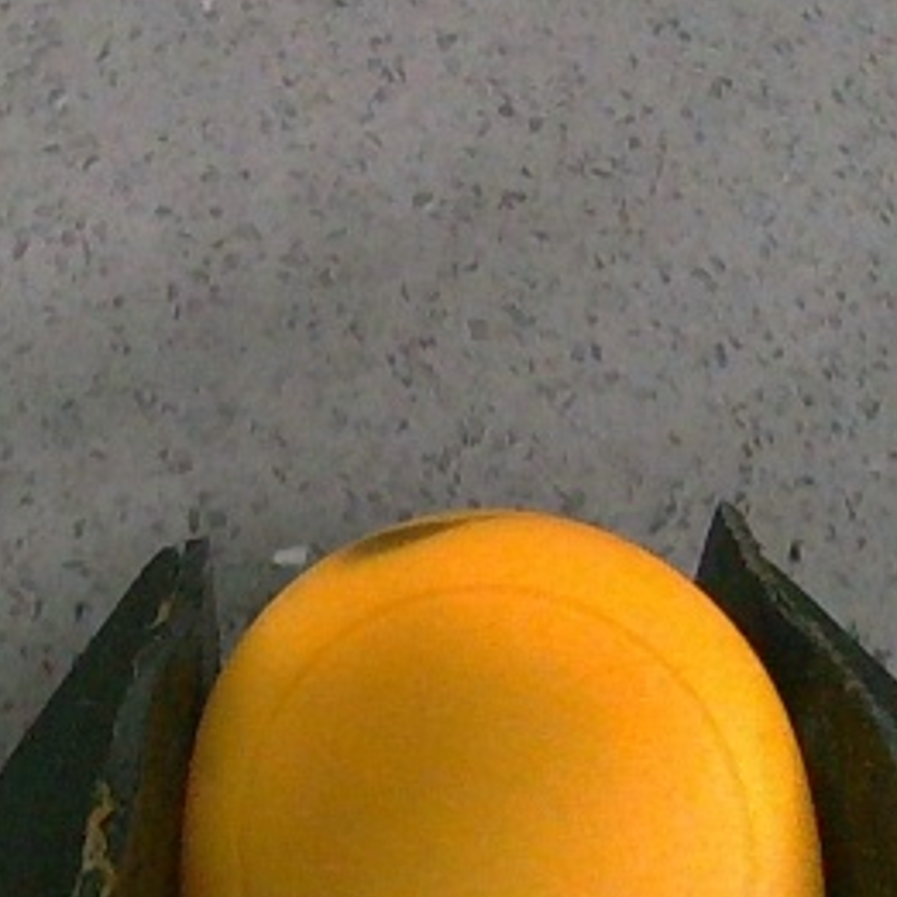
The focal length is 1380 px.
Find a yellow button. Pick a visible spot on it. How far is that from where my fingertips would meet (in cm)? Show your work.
Where the fingertips would meet: at (428, 573), depth ≈ 10.2 cm
Yellow button: at (503, 850), depth ≈ 7.4 cm
Ahead = object depth - fingertip depth = 7.4 - 10.2 = -2.8 cm
Right of the fingertips ≈ 0.2 cm
Down from the fingertips ≈ 0.9 cm
Straight-line distance = sqrt(ahead^2 + right^2 + down^2) = sqrt((-2.8)^2 + 0.2^2 + 0.9^2) = 2.9 cm
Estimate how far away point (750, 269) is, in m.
0.21
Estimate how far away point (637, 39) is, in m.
0.23
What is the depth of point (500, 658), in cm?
7.9
